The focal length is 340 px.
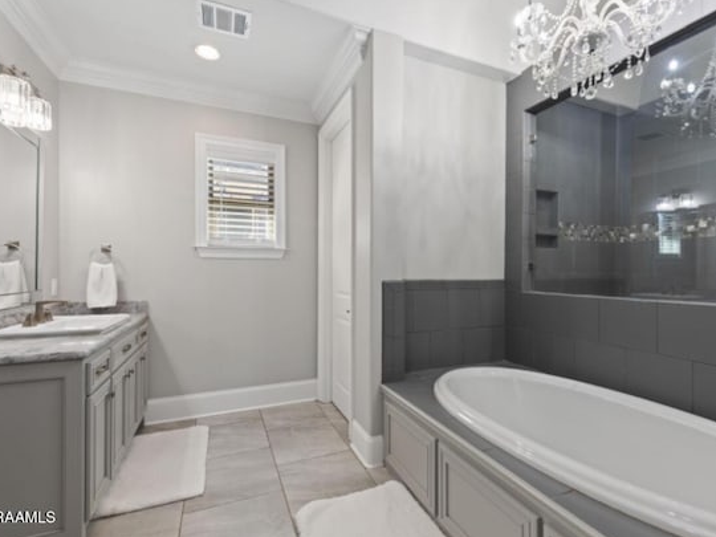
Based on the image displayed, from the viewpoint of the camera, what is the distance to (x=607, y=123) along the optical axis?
2.30 metres

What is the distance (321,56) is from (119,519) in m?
2.88

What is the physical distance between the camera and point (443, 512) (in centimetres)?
150

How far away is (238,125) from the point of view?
9.27 ft

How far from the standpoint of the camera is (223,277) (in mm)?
2805

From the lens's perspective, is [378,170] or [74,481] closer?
[74,481]

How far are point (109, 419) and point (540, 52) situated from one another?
9.44 ft

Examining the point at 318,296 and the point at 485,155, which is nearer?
the point at 485,155

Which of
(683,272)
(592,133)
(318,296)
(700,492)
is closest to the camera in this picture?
(700,492)

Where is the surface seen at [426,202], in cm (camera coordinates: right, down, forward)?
(47, -46, 230)

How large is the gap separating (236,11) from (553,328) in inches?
108

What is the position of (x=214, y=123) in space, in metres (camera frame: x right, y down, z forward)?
(-1.16, -1.18, 2.76)

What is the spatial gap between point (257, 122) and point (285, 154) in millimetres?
337

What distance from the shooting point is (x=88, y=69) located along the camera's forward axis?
242 cm

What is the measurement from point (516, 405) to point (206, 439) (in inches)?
81.2

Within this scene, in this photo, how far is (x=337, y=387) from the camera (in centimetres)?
286

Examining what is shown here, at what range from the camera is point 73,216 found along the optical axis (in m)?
2.42

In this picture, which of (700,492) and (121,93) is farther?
(121,93)

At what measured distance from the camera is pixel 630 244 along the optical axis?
2.11 m

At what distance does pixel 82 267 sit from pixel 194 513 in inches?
72.4

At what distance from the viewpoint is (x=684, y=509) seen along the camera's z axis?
855 mm

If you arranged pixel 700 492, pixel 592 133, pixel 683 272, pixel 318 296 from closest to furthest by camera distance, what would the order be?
pixel 700 492, pixel 683 272, pixel 592 133, pixel 318 296

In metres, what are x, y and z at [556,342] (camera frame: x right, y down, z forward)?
(1.32, 0.49, 2.21)
